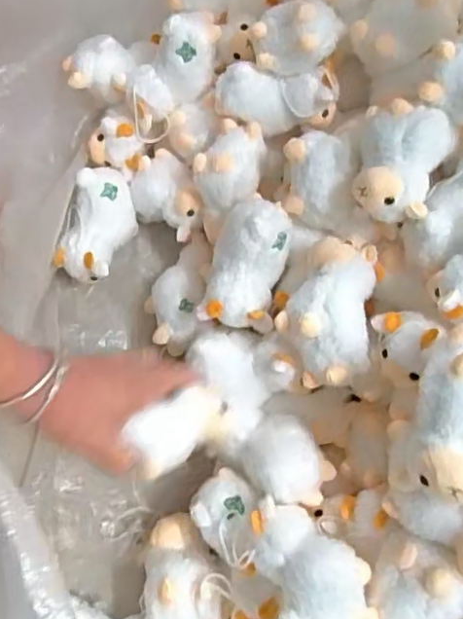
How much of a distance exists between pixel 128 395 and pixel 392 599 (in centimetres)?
24.8

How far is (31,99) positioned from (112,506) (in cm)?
45.2

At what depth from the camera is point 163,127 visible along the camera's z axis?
2.080 feet

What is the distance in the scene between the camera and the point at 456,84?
0.470 meters

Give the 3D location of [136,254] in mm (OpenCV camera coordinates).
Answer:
(-109, -63, 683)

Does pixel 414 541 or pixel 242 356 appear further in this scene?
pixel 242 356

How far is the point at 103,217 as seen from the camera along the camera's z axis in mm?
627

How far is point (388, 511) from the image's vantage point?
46.1 centimetres

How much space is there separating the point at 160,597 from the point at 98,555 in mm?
114

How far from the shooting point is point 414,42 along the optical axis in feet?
1.748

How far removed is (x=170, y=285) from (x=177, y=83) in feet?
0.685

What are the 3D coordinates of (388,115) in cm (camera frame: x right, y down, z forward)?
(13.2, -16.3, 49.6)

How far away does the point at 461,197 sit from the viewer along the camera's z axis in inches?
19.69

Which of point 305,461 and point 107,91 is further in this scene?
point 107,91

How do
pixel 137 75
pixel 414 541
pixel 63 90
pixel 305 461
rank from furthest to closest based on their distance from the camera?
pixel 63 90 → pixel 137 75 → pixel 305 461 → pixel 414 541

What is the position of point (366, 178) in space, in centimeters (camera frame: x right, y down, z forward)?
(11.1, -10.8, 48.7)

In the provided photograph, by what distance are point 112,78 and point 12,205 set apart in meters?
0.172

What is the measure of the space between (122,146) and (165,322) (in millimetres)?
196

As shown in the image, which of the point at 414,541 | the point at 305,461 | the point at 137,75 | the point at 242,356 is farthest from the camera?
the point at 137,75

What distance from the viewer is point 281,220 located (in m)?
0.540

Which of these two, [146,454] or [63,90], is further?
[63,90]

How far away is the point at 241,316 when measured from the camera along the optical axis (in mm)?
547

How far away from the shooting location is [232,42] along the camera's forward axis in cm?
61.1
